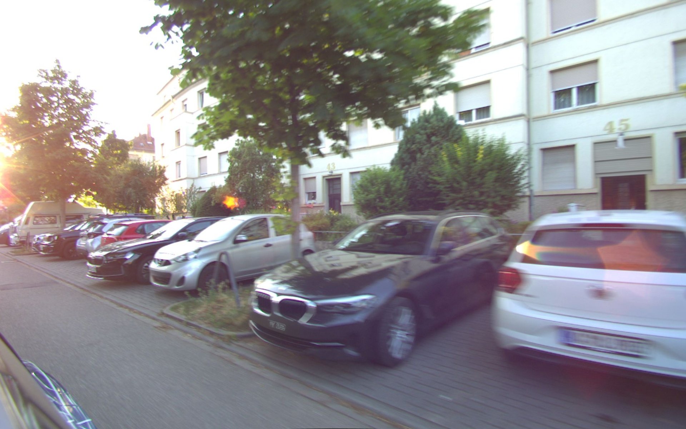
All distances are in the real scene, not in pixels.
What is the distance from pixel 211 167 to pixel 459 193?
83.0 feet

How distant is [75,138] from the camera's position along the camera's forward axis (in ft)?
56.9

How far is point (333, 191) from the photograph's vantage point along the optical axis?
22.6m

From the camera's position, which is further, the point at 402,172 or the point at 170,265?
the point at 402,172

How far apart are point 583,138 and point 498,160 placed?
5.22 metres

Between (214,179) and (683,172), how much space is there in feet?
96.3

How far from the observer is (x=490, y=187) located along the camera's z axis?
10.3 metres

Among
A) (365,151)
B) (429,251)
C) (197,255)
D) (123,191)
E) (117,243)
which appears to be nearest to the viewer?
(429,251)

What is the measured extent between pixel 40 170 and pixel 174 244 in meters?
15.2

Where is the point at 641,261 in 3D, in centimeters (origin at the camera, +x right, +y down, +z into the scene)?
(220, 34, 258)

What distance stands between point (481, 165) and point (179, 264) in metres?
8.57

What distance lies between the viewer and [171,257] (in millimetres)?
6740

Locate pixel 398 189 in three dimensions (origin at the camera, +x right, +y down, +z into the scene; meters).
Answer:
(2.04, -0.78, 11.91)

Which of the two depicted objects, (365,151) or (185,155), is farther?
(185,155)

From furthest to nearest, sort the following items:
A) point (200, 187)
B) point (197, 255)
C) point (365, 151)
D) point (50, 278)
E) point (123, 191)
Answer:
point (200, 187) → point (123, 191) → point (365, 151) → point (50, 278) → point (197, 255)

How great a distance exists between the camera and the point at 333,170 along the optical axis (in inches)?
856

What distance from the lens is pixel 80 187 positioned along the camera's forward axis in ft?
60.2

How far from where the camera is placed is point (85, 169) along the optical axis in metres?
16.6

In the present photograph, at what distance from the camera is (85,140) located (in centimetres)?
1742

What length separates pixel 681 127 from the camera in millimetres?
11689

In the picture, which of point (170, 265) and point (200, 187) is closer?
point (170, 265)

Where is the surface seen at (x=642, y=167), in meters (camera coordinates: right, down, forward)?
(10.80, -1.56, 12.64)

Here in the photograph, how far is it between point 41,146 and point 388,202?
18.0m
